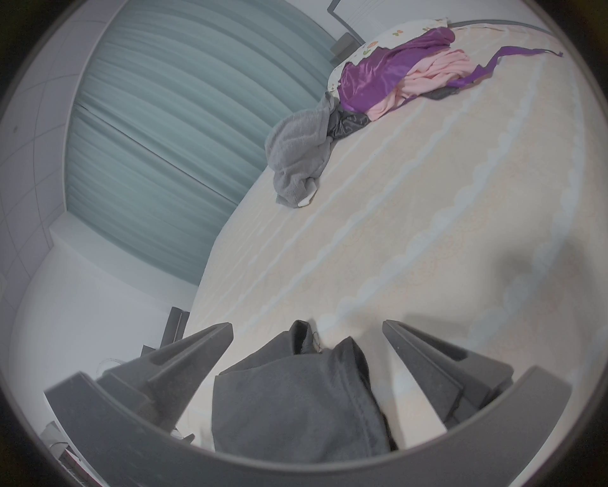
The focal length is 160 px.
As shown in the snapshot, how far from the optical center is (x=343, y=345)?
0.115m

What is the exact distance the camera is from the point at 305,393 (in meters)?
0.110

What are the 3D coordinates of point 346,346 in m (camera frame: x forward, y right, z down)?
(0.112, 0.033, 0.078)

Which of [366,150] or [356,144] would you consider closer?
[366,150]

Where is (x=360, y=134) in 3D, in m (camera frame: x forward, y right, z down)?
(0.272, 0.110, -0.211)

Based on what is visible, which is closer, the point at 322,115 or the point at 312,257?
the point at 312,257

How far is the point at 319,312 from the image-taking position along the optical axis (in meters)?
0.162

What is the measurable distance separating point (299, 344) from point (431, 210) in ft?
0.562

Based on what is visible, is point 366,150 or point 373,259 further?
point 366,150

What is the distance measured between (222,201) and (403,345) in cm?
174.5

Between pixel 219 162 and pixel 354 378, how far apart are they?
163.4 cm

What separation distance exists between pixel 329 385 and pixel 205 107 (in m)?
1.678

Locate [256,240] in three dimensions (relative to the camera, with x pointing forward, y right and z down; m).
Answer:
(0.429, -0.126, -0.010)

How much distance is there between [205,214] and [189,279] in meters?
1.221

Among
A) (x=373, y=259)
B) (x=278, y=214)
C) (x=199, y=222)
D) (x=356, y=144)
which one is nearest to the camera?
(x=373, y=259)

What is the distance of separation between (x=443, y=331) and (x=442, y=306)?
16 mm

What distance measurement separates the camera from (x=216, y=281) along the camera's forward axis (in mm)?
593

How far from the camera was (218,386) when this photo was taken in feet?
0.683

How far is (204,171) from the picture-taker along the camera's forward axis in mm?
1291

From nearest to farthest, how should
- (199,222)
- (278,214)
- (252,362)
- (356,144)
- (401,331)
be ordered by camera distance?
(401,331)
(252,362)
(356,144)
(278,214)
(199,222)

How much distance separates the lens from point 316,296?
6.94 inches

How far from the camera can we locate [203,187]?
138.2 centimetres

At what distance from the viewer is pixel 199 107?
942 mm
